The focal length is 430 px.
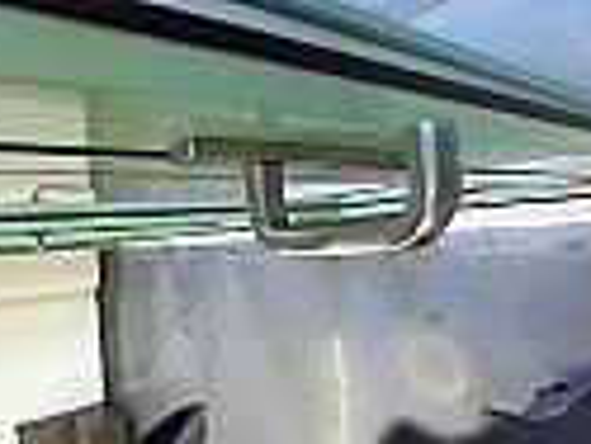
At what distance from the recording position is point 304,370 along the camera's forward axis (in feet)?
6.573

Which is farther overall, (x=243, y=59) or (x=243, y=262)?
(x=243, y=262)

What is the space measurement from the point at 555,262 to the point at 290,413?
1.466 m

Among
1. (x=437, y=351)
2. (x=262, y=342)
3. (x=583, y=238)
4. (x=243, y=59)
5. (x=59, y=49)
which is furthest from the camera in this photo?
(x=262, y=342)

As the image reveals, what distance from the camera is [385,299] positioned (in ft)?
5.249

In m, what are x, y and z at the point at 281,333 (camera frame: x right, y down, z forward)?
(-0.072, 0.560, 2.145)

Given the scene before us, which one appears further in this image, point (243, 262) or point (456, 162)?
point (243, 262)

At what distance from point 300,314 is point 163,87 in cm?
192.1

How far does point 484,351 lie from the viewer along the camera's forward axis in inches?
51.00

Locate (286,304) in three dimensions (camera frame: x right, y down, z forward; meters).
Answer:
(-0.048, 0.410, 2.109)

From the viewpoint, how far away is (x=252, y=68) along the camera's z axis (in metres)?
0.165

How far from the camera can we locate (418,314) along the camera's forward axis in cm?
148.5

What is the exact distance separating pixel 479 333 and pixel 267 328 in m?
1.200

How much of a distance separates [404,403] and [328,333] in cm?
43.6

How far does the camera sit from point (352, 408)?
1753mm

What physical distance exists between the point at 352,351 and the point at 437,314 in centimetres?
45.9

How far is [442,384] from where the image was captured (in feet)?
4.642

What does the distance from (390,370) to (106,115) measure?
5.191 feet

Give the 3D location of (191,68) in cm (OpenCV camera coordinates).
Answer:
(-3.8, -5.6, 15.4)

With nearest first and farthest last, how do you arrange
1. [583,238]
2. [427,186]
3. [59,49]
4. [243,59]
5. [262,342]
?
[59,49] < [243,59] < [427,186] < [583,238] < [262,342]

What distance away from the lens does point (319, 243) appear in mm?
269

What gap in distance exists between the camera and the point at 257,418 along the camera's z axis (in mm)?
2353
